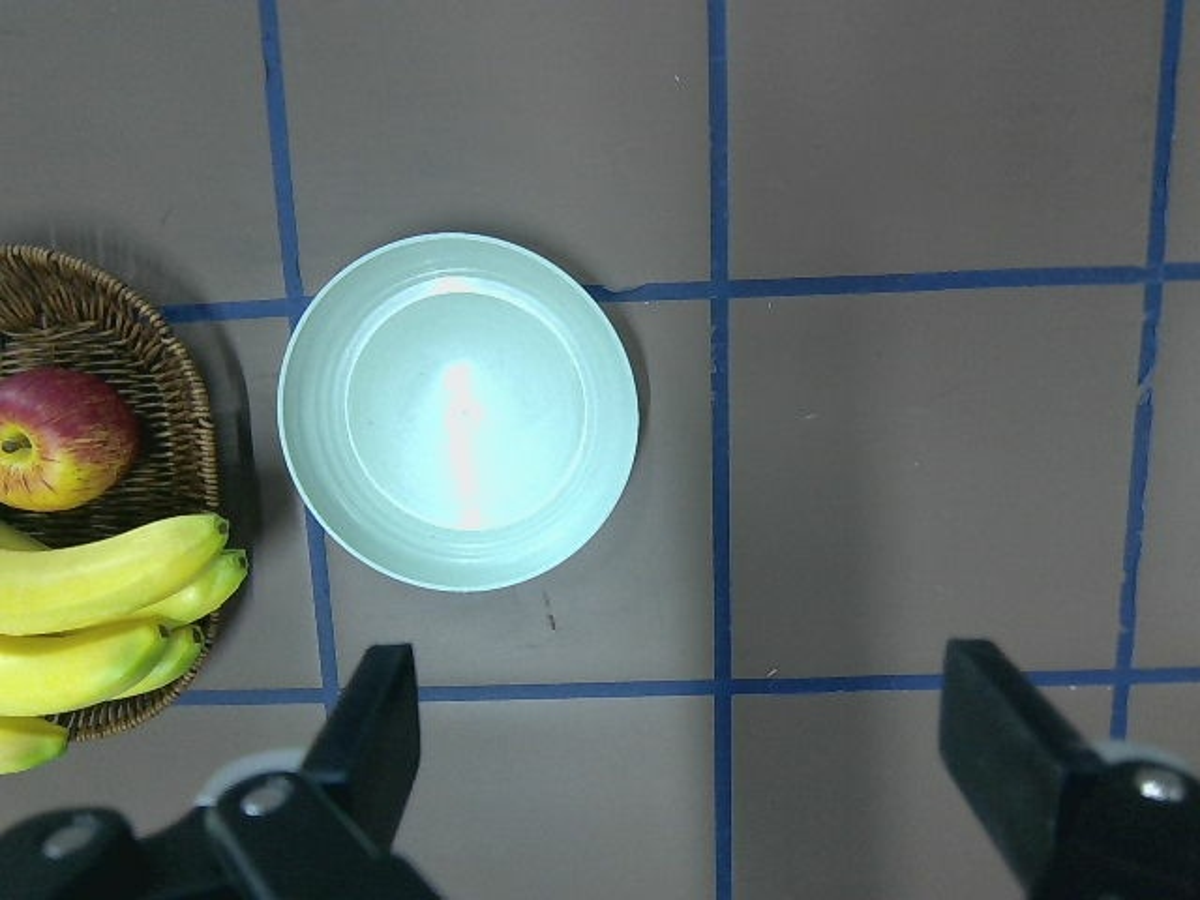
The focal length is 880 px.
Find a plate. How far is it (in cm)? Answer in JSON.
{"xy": [460, 394], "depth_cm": 49.5}
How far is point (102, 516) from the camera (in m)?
0.51
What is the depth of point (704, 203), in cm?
48.0
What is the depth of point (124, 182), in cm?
48.4
